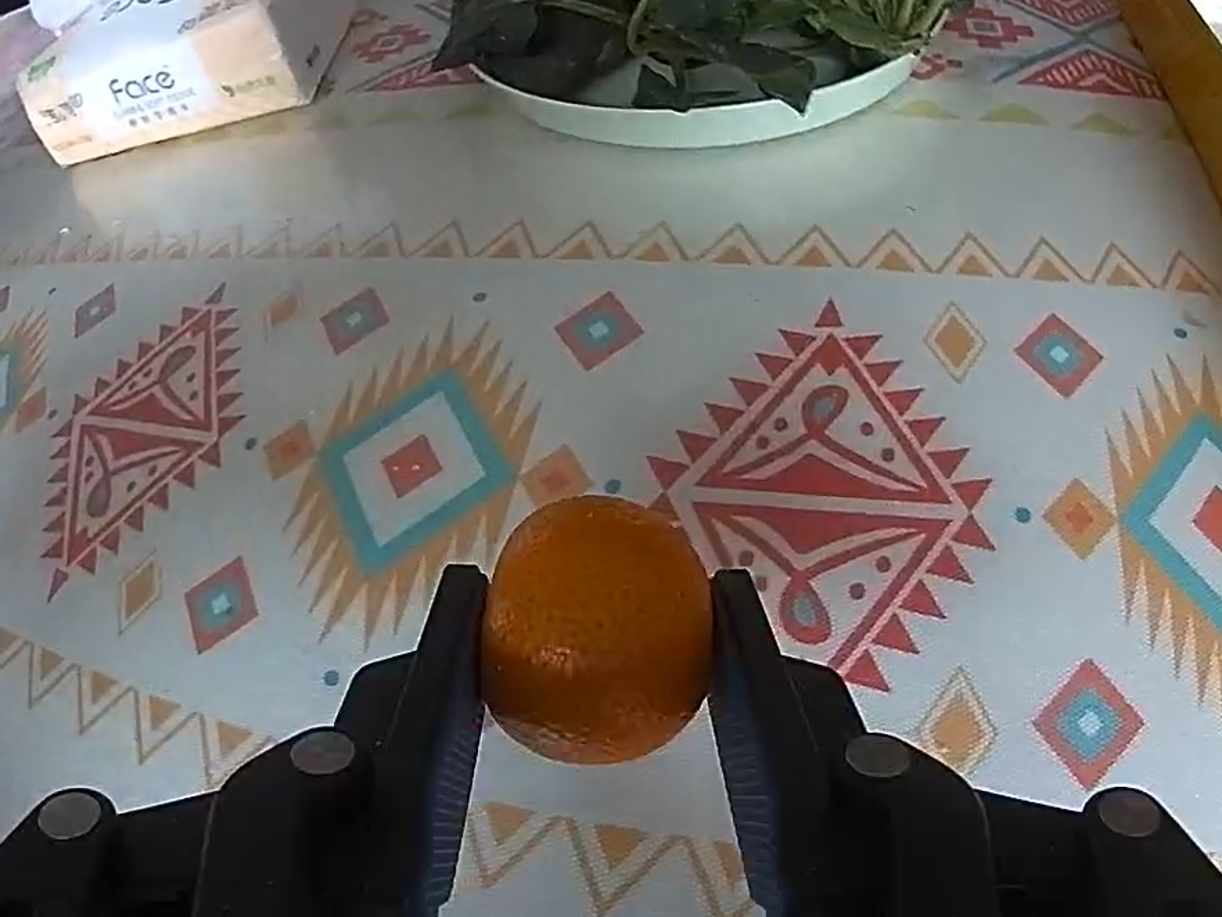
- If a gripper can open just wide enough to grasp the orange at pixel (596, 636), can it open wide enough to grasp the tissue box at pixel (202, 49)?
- no
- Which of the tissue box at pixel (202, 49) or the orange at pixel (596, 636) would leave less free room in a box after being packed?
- the tissue box
